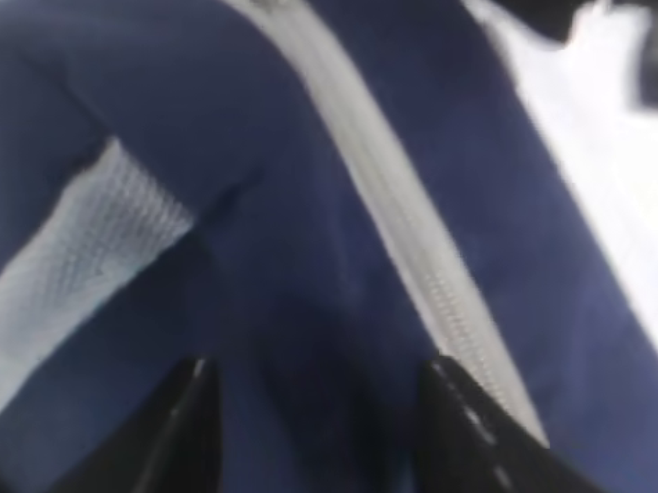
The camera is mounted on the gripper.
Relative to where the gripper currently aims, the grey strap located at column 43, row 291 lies 4.7 centimeters left and 2.5 centimeters up.
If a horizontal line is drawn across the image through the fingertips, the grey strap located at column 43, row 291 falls above it.
